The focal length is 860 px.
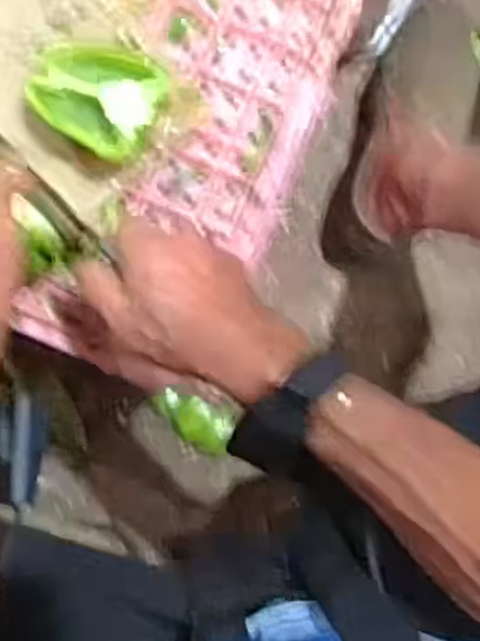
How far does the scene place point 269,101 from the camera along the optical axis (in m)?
0.622

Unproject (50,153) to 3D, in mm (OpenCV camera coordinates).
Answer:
(-136, -120, 621)

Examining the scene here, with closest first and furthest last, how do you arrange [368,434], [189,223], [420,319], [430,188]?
[368,434] → [189,223] → [430,188] → [420,319]

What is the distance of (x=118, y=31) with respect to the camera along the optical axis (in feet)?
2.028

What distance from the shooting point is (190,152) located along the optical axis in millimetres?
622

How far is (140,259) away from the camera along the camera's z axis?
52.7cm

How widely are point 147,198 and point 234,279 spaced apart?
0.462 feet

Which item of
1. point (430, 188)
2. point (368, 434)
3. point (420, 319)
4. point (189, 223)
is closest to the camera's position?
point (368, 434)

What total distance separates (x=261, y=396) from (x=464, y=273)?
0.463 m

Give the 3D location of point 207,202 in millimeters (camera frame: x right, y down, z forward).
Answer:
(-24, -86, 626)

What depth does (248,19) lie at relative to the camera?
623mm

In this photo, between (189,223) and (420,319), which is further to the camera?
(420,319)

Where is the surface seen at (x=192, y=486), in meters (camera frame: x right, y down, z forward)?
(-0.048, 0.168, 0.883)

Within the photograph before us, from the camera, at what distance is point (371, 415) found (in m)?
0.451

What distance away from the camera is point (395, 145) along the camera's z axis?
2.593ft

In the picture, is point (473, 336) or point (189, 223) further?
point (473, 336)

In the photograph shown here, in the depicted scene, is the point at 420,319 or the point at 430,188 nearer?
the point at 430,188

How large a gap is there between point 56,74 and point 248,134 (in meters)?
0.139

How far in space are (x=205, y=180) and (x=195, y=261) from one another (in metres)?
0.128

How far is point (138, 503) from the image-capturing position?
890mm

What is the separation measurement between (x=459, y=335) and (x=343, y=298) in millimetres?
125

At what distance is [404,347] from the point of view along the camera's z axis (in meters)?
0.868

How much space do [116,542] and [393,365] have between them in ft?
1.074
